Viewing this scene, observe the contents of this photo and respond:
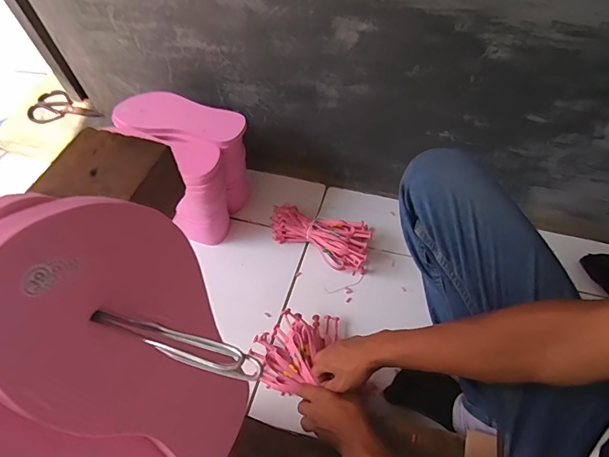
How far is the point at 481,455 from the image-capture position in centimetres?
51.4

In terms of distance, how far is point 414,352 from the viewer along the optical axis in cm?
48.0

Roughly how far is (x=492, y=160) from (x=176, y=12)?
1.958 ft

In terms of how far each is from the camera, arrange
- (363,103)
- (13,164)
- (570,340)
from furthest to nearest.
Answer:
(13,164) > (363,103) > (570,340)

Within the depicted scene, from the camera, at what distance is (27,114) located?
1.01 m

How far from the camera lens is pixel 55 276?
0.15 m

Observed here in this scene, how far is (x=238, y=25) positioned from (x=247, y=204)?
1.167ft

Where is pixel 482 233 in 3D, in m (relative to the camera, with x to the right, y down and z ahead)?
(0.203, 0.006, 0.451)

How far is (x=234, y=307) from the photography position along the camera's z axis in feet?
2.57

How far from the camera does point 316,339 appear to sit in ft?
2.22

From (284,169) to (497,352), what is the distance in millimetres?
622

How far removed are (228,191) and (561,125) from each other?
0.59 m

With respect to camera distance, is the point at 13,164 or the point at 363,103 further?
the point at 13,164

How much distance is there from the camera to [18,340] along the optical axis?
0.14 m

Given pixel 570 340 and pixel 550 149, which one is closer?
pixel 570 340

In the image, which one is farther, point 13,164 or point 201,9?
point 13,164

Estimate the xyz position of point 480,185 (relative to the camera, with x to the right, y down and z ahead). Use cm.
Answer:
(20.4, -4.9, 45.6)

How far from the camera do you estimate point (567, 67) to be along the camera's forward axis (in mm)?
529

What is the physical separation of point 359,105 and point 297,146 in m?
0.18

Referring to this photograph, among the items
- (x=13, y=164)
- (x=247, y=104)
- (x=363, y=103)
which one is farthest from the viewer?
(x=13, y=164)

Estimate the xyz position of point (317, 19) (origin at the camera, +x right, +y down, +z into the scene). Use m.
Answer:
(0.022, -0.316, 0.620)

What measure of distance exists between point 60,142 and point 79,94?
0.12m

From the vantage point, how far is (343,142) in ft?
2.62
